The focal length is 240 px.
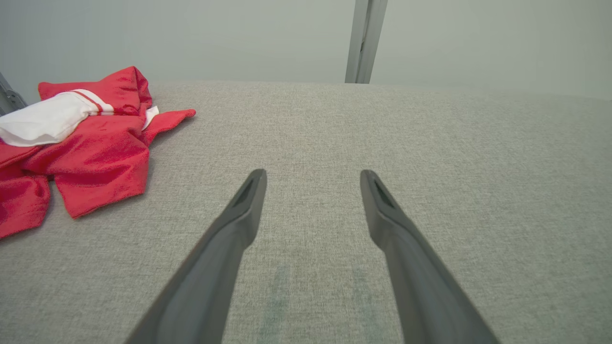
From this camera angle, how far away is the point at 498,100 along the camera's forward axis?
1.160ft

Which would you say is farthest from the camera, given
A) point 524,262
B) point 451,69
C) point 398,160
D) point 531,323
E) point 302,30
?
point 451,69

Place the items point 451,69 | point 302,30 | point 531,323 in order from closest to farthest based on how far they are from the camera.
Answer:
point 531,323 → point 302,30 → point 451,69

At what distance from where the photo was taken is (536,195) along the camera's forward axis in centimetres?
19.7

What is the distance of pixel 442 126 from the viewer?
0.895 feet

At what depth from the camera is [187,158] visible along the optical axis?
21.6cm

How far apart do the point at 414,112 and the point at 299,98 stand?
0.15 metres

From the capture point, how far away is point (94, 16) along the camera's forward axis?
0.52 meters

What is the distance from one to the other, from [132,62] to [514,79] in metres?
1.10

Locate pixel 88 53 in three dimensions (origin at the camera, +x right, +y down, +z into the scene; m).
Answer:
(-0.556, -0.285, 0.567)

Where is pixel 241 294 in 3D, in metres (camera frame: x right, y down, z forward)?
(-0.039, 0.077, 0.137)

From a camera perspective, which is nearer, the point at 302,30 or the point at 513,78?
the point at 302,30

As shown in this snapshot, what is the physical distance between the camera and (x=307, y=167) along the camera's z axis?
21.3cm

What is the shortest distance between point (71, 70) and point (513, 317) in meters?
0.94

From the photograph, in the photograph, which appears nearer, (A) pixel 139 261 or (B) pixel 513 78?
(A) pixel 139 261

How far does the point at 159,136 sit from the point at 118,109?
4.3 centimetres

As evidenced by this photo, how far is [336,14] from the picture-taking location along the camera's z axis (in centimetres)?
56.1

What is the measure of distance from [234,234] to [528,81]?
993 mm

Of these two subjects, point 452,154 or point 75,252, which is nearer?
point 75,252

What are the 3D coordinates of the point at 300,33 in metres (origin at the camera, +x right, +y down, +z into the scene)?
(-0.014, -0.332, 0.583)

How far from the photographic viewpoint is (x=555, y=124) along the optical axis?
30.1 centimetres

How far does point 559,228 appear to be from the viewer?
0.17 meters

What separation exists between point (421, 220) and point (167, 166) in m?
0.22
